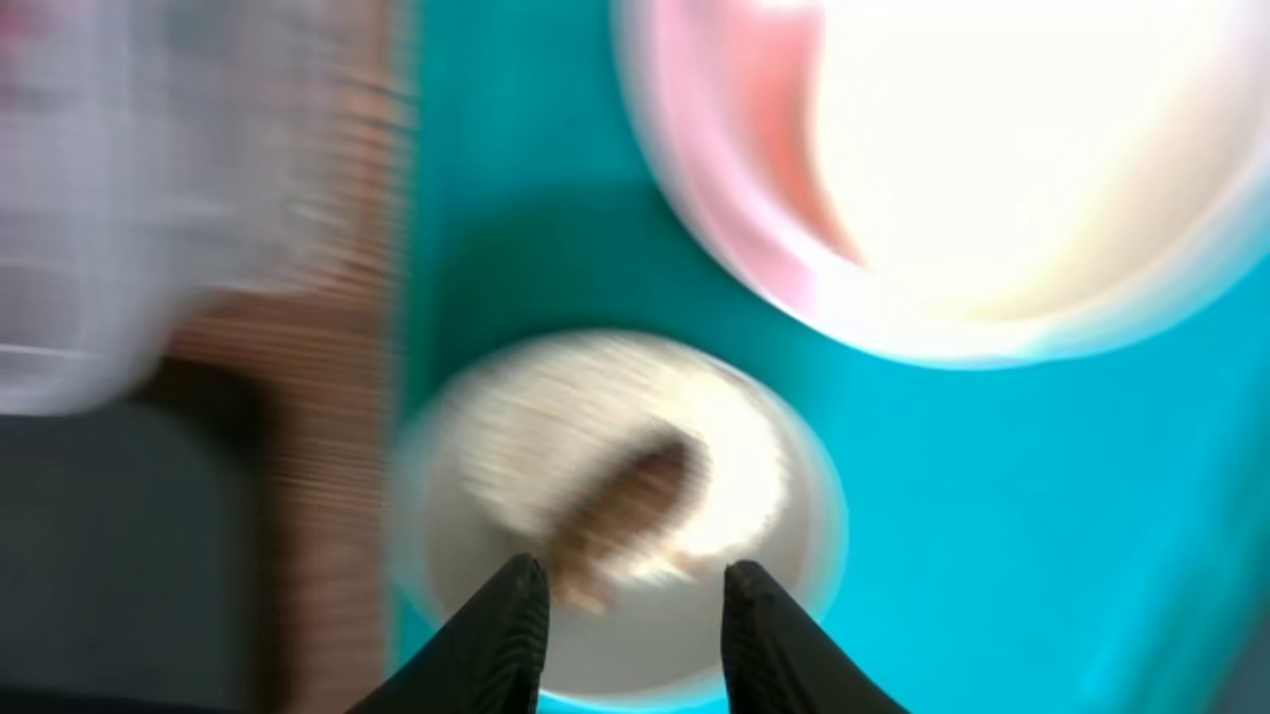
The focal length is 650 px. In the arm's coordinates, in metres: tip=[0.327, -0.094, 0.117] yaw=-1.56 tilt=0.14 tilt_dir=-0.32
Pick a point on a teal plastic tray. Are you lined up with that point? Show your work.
Teal plastic tray: at (1056, 484)
Where the gripper would land: (617, 348)
Gap right in the picture ≈ 0.159 m
Gap up in the picture ≈ -0.054 m
Picture right, in the arm's axes = (cos(yaw), sin(yaw)) = (cos(-1.56), sin(-1.56)) = (0.011, -1.000)
Picture up, in the arm's axes = (-sin(yaw), cos(yaw)) = (1.000, 0.011)
Move = gap right · picture right + gap up · picture up = 0.159 · (0.011, -1.000) + (-0.054) · (1.000, 0.011) = (-0.052, -0.160) m
New position = tip + move = (0.327, -0.094) + (-0.052, -0.160) = (0.275, -0.254) m
Length of the move = √((-0.052)² + (-0.160)²) = 0.168 m
Lined up (within 0.02 m)? 0.168 ≥ 0.02, so no
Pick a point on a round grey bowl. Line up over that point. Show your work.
Round grey bowl: at (632, 657)
Where the gripper would land: (617, 348)
Gap right in the picture ≈ 0.004 m
Gap up in the picture ≈ -0.098 m
Picture right, in the arm's axes = (cos(yaw), sin(yaw)) = (cos(-1.56), sin(-1.56)) = (0.011, -1.000)
Picture up, in the arm's axes = (-sin(yaw), cos(yaw)) = (1.000, 0.011)
Move = gap right · picture right + gap up · picture up = 0.004 · (0.011, -1.000) + (-0.098) · (1.000, 0.011) = (-0.098, -0.005) m
New position = tip + move = (0.327, -0.094) + (-0.098, -0.005) = (0.229, -0.099) m
Length of the move = √((-0.098)² + (-0.005)²) = 0.098 m
Already lined up (within 0.02 m)? 0.098 ≥ 0.02, so no
